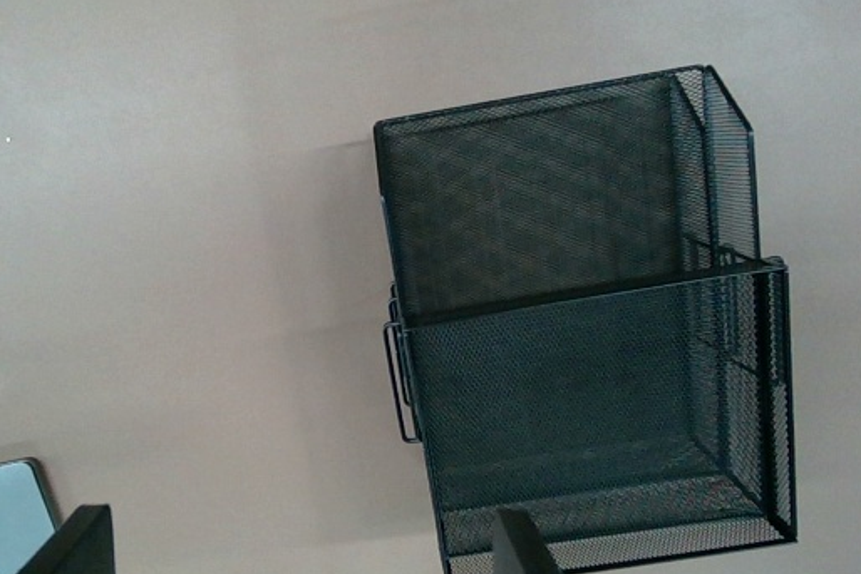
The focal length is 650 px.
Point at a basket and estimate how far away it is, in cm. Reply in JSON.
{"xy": [588, 342], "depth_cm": 57.5}
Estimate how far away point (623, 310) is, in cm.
56.7
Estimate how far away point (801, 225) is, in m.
0.548
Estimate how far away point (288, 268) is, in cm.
57.5
